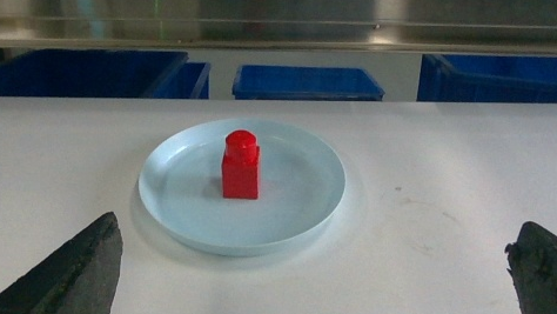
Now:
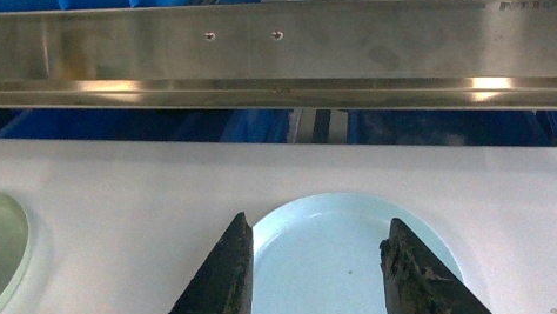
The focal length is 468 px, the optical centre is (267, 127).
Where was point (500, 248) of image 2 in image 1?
[359, 156]
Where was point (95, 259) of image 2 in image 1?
[5, 172]
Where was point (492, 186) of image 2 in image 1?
[355, 122]
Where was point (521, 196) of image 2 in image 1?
[376, 127]
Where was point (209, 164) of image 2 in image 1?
[119, 111]
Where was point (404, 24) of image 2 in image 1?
out of view
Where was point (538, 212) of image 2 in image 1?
[389, 136]
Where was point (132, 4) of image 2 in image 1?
out of view
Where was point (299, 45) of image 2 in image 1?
out of view
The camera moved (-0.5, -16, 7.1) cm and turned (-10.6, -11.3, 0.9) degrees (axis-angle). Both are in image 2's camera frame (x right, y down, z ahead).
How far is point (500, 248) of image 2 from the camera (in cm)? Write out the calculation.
Match in image 1: (359, 156)
Lens distortion: small
With the camera's turn undone = (359, 156) rotated by (10.6, 11.3, -0.9) degrees = (461, 66)
Shift in y = 66 - 248 = -182 px
Pixels from centre = 66 - 127 = -61 px
Depth = (focal length * move down - pixels from centre * move ahead) / shift = (468 * (-16) - (-61) * 7.1) / (-182) = (-7488 - (-433.1)) / (-182) = -7054.9 / (-182) = 38.8 cm
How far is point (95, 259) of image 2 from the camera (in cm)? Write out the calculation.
Match in image 1: (5, 172)
Lens distortion: small
With the camera's turn undone = (5, 172) rotated by (10.6, 11.3, -0.9) degrees = (116, 88)
Shift in y = 88 - 259 = -171 px
Pixels from centre = 88 - 127 = -39 px
Depth = (focal length * move down - pixels from centre * move ahead) / shift = (468 * (-16) - (-39) * 7.1) / (-171) = (-7488 - (-276.9)) / (-171) = -7211.1 / (-171) = 42.2 cm
